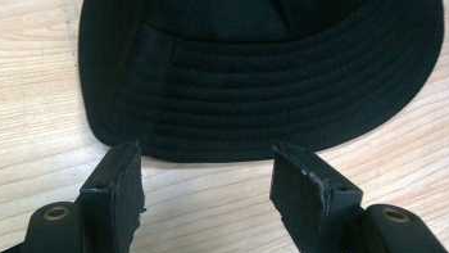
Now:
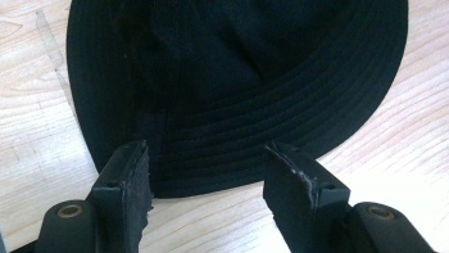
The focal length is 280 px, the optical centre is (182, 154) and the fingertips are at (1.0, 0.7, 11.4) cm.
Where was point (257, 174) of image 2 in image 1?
[268, 149]
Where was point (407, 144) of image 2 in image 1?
[447, 144]
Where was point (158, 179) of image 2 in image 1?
[154, 132]
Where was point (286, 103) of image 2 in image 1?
[311, 71]
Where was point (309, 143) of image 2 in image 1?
[333, 124]
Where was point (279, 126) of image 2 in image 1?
[300, 96]
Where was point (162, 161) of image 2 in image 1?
[161, 106]
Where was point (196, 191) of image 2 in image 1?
[197, 158]
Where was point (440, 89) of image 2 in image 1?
out of view
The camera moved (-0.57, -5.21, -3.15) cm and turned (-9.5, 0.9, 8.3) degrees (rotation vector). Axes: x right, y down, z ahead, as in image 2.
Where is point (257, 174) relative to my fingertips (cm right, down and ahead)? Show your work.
In image 1: (268, 149)
Lens distortion: small
Corrected for the turn = (268, 149) rotated by (9.5, -0.9, -8.3) degrees = (260, 90)
Parallax in y = 90 - 174 = -84 px
Pixels from centre = 90 - 154 = -64 px
Depth = (focal length * move down - pixels from centre * move ahead) / parallax = (280 * (-5.21) - (-64) * (-3.15)) / (-84) = (-1458.8 - 201.6) / (-84) = -1660.4 / (-84) = 19.8 cm
Right of the camera = (x - centre x) * depth / focal length = (257 - 182) * 19.8 / 280 = 5.3 cm
Down from the camera = (y - centre y) * depth / focal length = (174 - 154) * 19.8 / 280 = 1.4 cm
From the fingertips = (right, down, depth) - fingertips = (5.3, 1.4, 19.8) - (1.0, 0.7, 11.4) = (4.3, 0.7, 8.4) cm
Would the fingertips close on that exact spot? no
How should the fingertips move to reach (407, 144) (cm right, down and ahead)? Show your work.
In image 1: (447, 144)
Lens distortion: small
Corrected for the turn = (447, 144) rotated by (9.5, -0.9, -8.3) degrees = (439, 59)
Parallax in y = 59 - 144 = -85 px
Pixels from centre = 59 - 154 = -95 px
Depth = (focal length * move down - pixels from centre * move ahead) / parallax = (280 * (-5.21) - (-95) * (-3.15)) / (-85) = (-1458.8 - 299.25) / (-85) = -1758.05 / (-85) = 20.7 cm
Right of the camera: about 16.9 cm
Down from the camera: about -0.7 cm
From the fingertips = (right, down, depth) - fingertips = (16.9, -0.7, 20.7) - (1.0, 0.7, 11.4) = (15.9, -1.4, 9.3) cm
Would the fingertips close on that exact spot? no
